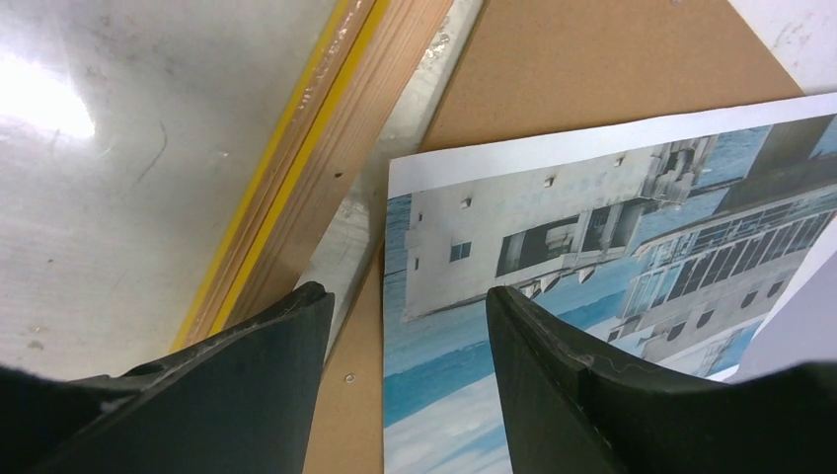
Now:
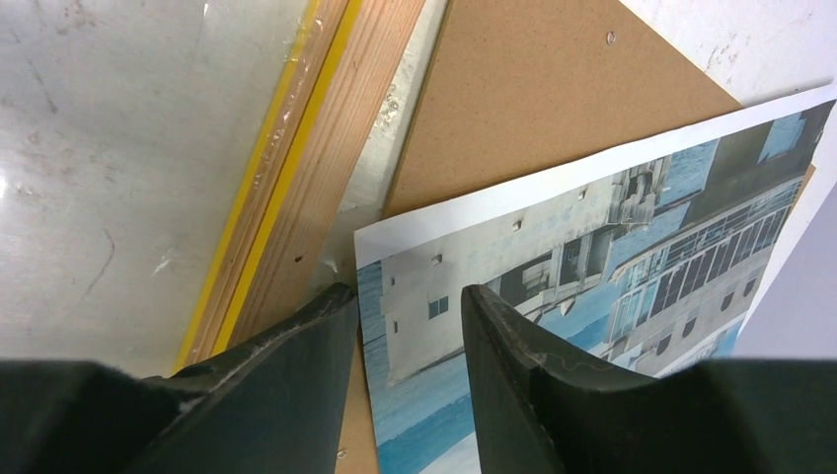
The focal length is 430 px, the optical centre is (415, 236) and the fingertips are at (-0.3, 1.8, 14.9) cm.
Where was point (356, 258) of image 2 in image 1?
[389, 187]
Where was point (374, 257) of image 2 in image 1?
[406, 189]
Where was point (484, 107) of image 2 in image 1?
[533, 53]
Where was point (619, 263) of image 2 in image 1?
[644, 239]
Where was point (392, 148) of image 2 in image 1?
[437, 83]
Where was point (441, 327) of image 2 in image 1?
[461, 272]
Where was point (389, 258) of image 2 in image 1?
[420, 193]
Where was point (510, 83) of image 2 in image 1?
[564, 32]
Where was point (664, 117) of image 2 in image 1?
[718, 92]
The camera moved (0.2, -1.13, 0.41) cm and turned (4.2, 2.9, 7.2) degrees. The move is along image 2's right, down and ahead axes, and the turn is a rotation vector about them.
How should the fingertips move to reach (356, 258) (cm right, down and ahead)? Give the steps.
In image 1: (389, 187)
Lens distortion: small
With the camera's turn undone = (389, 187) rotated by (-4.2, -2.9, -7.2) degrees = (363, 223)
Disparity in y = 223 − 258 = -35 px
Pixels from centre = 223 − 236 = -13 px
Depth = (focal length × move down − pixels from centre × move ahead) / disparity = (430 × (-1.13) − (-13) × 0.41) / (-35) = (-485.9 − (-5.33)) / (-35) = -480.57 / (-35) = 13.7 cm
Right of the camera = (x − centre x) × depth / focal length = (356 − 415) × 13.7 / 430 = -1.9 cm
Down from the camera = (y − centre y) × depth / focal length = (258 − 236) × 13.7 / 430 = 0.7 cm
Offset = (right, down, depth) − fingertips = (-1.9, 0.7, 13.7) − (-0.3, 1.8, 14.9) = (-1.6, -1.1, -1.2) cm
Is that point where the fingertips would close? maybe
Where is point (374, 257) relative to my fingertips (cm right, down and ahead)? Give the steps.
In image 1: (406, 189)
Lens distortion: small
With the camera's turn undone = (406, 189) rotated by (-4.2, -2.9, -7.2) degrees = (380, 223)
Disparity in y = 223 − 257 = -34 px
Pixels from centre = 223 − 236 = -13 px
Depth = (focal length × move down − pixels from centre × move ahead) / disparity = (430 × (-1.13) − (-13) × 0.41) / (-34) = (-485.9 − (-5.33)) / (-34) = -480.57 / (-34) = 14.1 cm
Right of the camera = (x − centre x) × depth / focal length = (374 − 415) × 14.1 / 430 = -1.3 cm
Down from the camera = (y − centre y) × depth / focal length = (257 − 236) × 14.1 / 430 = 0.7 cm
Offset = (right, down, depth) − fingertips = (-1.3, 0.7, 14.1) − (-0.3, 1.8, 14.9) = (-1.0, -1.1, -0.8) cm
Is that point where the fingertips would close? maybe
